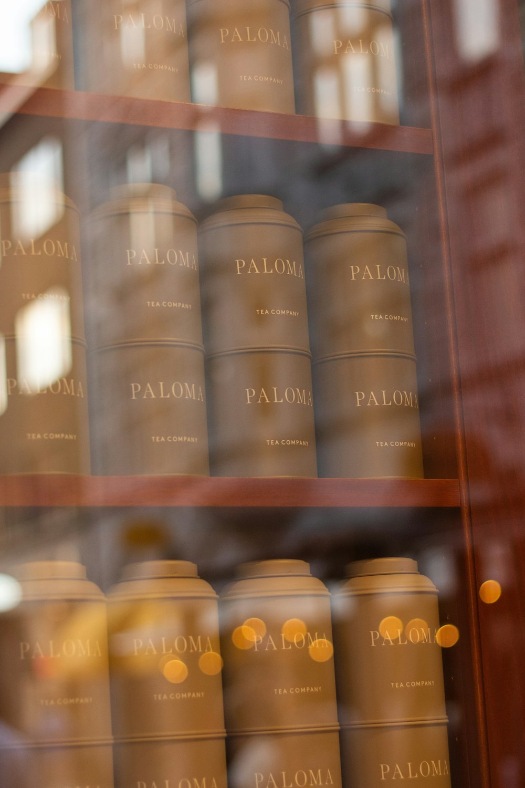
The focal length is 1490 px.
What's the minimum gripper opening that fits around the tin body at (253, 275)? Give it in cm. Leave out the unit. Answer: 10.3
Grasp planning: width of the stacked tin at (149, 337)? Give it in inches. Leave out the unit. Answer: 4.1
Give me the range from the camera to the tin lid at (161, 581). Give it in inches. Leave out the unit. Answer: 56.3
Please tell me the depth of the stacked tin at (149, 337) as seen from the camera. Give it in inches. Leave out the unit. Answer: 58.0
